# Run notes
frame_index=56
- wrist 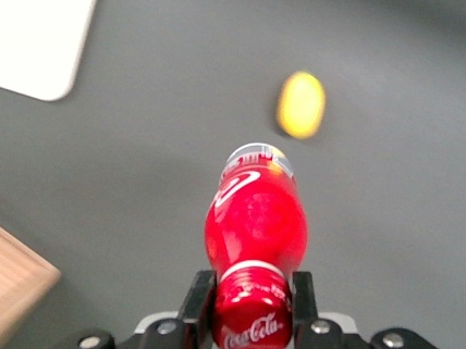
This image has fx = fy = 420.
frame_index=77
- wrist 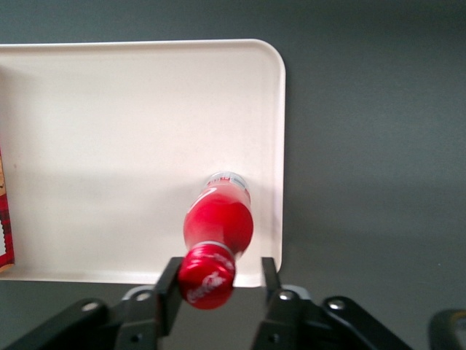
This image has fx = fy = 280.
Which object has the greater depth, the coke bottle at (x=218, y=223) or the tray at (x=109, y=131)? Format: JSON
{"value": "tray"}

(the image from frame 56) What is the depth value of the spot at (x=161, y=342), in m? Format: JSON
{"value_m": 0.11}

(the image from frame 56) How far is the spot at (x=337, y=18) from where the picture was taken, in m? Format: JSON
{"value_m": 0.55}

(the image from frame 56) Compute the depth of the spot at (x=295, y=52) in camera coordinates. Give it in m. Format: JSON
{"value_m": 0.56}

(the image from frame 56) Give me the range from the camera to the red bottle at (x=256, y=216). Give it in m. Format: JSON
{"value_m": 0.17}

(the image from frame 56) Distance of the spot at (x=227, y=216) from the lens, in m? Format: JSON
{"value_m": 0.18}

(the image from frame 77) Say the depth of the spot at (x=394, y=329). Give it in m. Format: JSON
{"value_m": 0.33}

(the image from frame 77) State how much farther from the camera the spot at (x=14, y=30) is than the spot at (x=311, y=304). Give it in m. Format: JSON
{"value_m": 0.19}

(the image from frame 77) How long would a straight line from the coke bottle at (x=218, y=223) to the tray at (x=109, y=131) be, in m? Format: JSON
{"value_m": 0.20}

